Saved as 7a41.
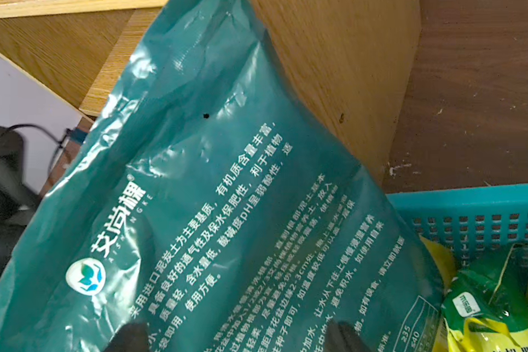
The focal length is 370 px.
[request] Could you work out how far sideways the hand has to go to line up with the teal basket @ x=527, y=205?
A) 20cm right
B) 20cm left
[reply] A) 20cm right
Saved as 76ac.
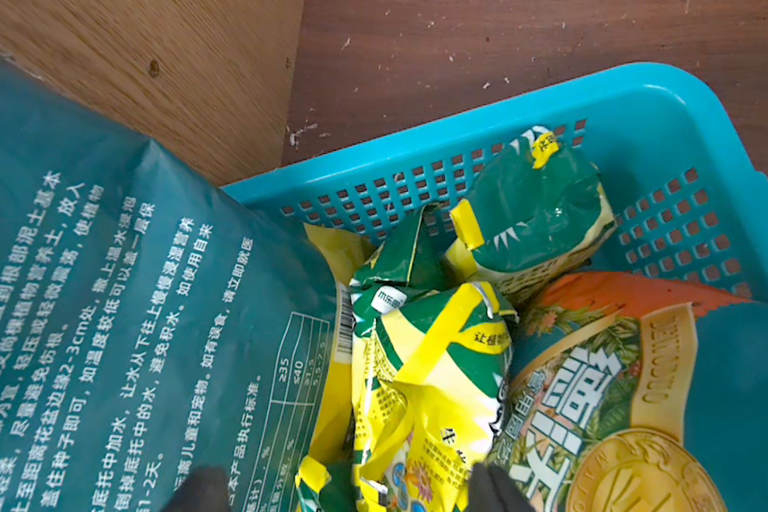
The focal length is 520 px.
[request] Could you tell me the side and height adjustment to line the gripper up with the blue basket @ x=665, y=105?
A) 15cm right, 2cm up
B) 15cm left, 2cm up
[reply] A) 15cm right, 2cm up
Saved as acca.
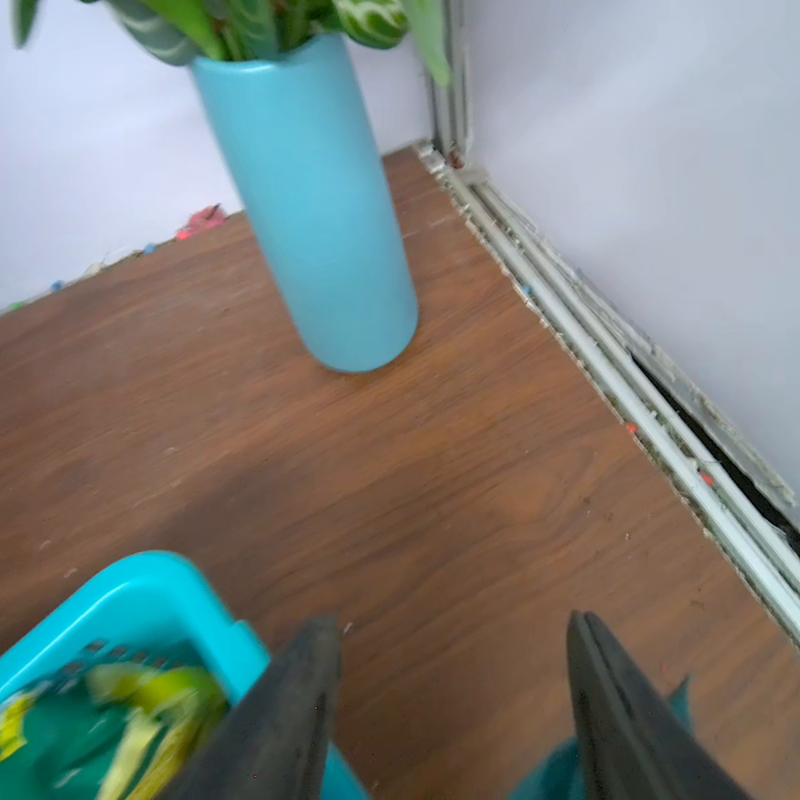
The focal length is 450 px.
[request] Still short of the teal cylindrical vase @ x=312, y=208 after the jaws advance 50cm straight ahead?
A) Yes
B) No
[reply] B) No
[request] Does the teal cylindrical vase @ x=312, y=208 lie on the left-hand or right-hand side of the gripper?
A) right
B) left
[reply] B) left
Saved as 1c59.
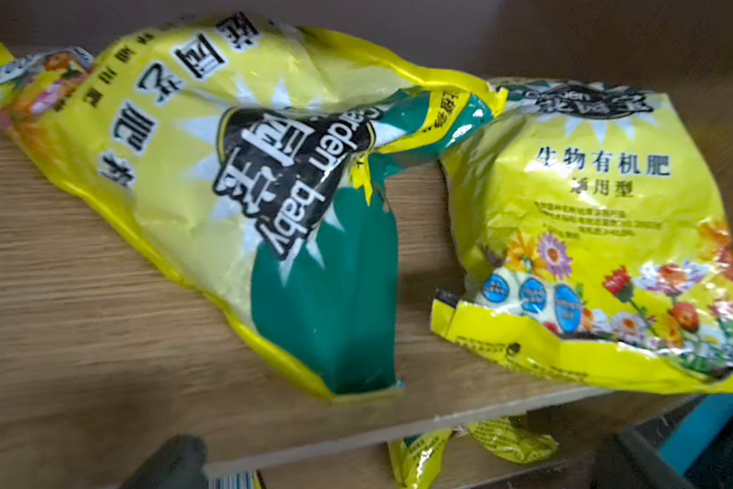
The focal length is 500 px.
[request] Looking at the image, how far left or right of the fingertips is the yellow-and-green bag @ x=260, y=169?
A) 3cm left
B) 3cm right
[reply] A) 3cm left
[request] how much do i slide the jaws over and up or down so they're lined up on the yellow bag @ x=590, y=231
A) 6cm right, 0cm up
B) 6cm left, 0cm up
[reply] A) 6cm right, 0cm up
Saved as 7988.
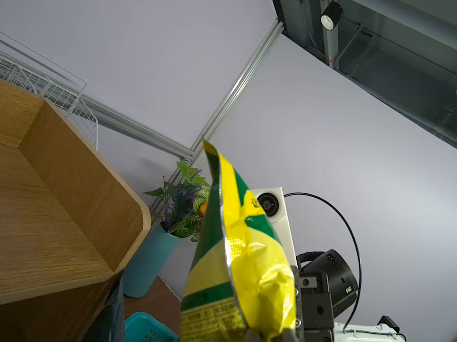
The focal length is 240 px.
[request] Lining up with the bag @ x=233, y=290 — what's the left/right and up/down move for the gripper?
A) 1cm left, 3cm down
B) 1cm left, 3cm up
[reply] B) 1cm left, 3cm up
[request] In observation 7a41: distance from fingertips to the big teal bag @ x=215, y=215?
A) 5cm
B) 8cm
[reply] B) 8cm
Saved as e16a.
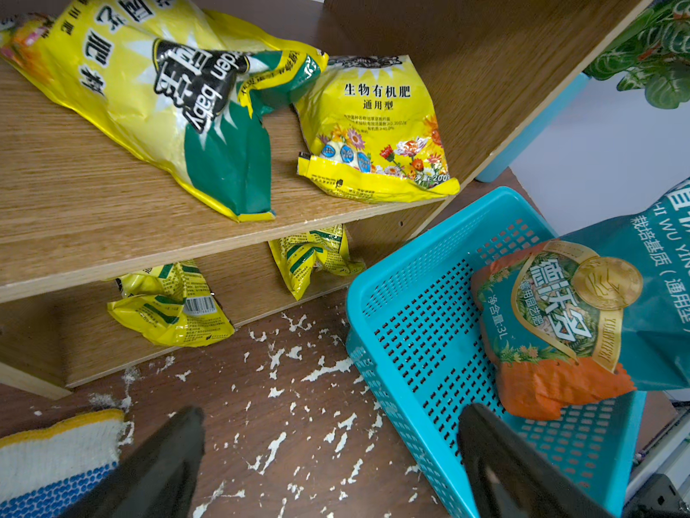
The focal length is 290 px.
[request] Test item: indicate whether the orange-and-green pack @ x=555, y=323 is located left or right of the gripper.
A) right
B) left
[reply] A) right
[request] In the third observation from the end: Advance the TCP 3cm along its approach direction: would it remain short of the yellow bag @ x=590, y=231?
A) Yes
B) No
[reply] A) Yes
